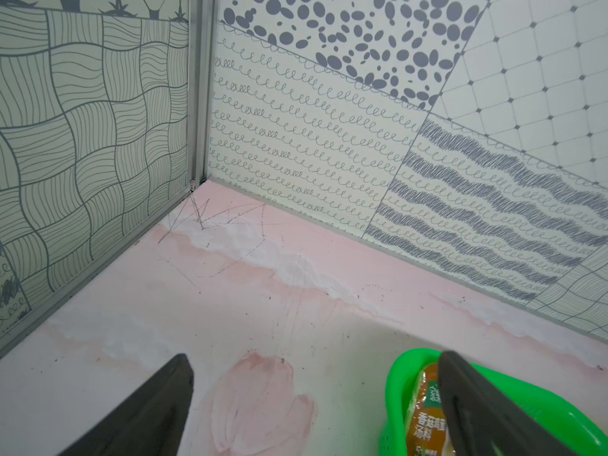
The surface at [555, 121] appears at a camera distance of 38.2cm.
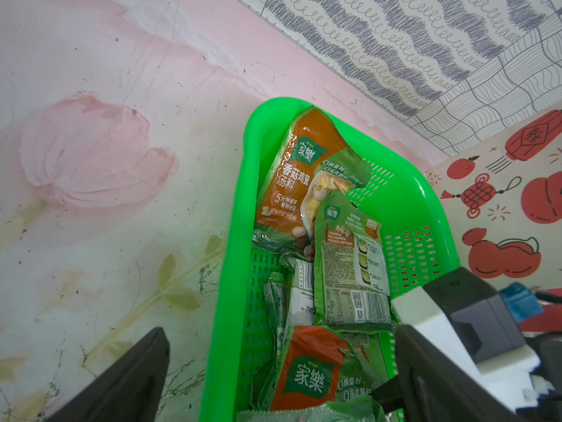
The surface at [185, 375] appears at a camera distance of 18.9cm.
